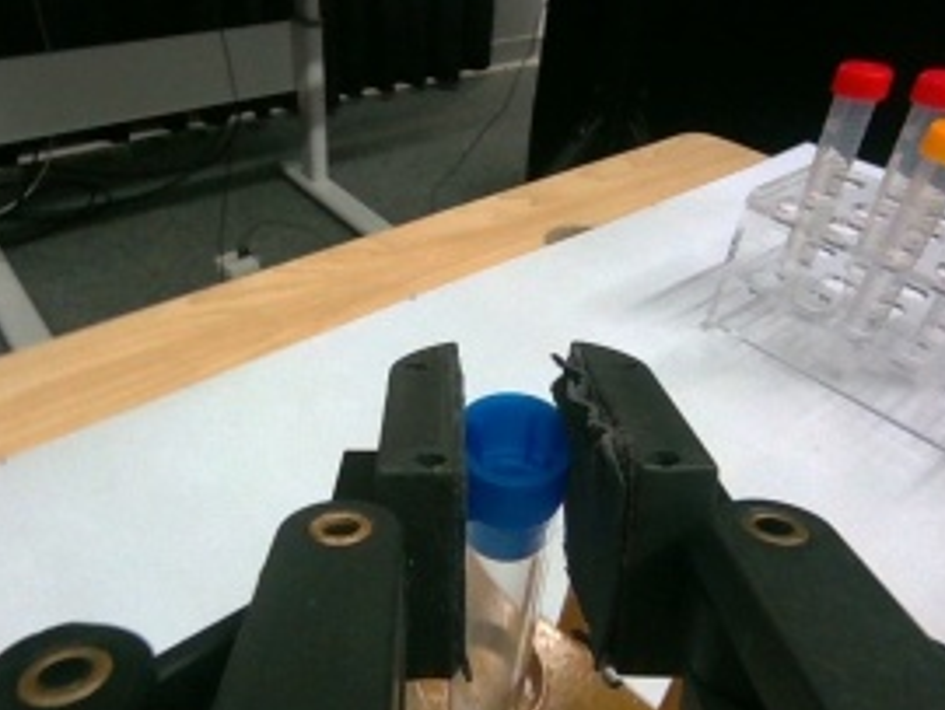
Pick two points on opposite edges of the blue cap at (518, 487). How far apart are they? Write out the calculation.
Real size: about 2.0 cm
Endpoints: (518, 393), (518, 557)
Size in the image = 557 - 393 = 164 px
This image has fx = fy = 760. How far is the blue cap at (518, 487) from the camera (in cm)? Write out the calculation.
Depth = focal length * real size / size in the image = 760 * 2.0 / 164 = 9.3 cm
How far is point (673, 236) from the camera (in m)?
0.466
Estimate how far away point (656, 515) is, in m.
0.076
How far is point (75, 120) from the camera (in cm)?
149.4
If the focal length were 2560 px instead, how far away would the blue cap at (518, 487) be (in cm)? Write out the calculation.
Depth = focal length * real size / size in the image = 2560 * 2.0 / 164 = 31.2 cm
